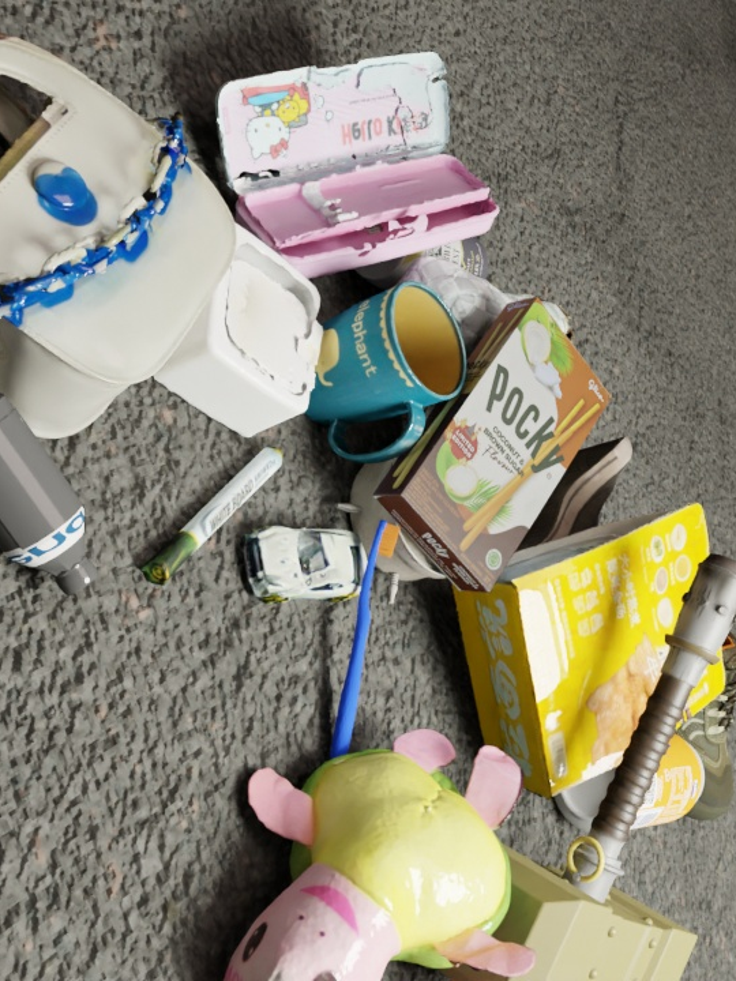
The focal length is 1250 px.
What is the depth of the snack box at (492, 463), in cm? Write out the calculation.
Edges: (571, 341), (421, 553)
Actual size across the line of sight ≈ 18.2 cm
Size in pixels = √((571 - 421)² + (553 - 341)²) = 260 px
Depth = focal length · actual size / size in pixels = 1250 · 18.2 / 260 = 87.5 cm
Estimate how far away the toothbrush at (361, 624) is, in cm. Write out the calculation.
Edges: (385, 521), (334, 758)
Actual size across the line of sight ≈ 15.7 cm
Size in pixels = √((385 - 334)² + (758 - 521)²) = 242 px
Depth = focal length · actual size / size in pixels = 1250 · 15.7 / 242 = 81.1 cm
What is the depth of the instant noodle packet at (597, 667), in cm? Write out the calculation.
Edges: (456, 612), (710, 550)
Actual size across the line of sight ≈ 19.8 cm
Size in pixels = √((710 - 456)² + (612 - 550)²) = 261 px
Depth = focal length · actual size / size in pixels = 1250 · 19.8 / 261 = 94.8 cm
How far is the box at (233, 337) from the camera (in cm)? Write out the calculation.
Edges: (295, 268), (212, 419)
Actual size across the line of sight ≈ 10.8 cm
Size in pixels = √((295 - 212)² + (419 - 268)²) = 172 px
Depth = focal length · actual size / size in pixels = 1250 · 10.8 / 172 = 78.5 cm
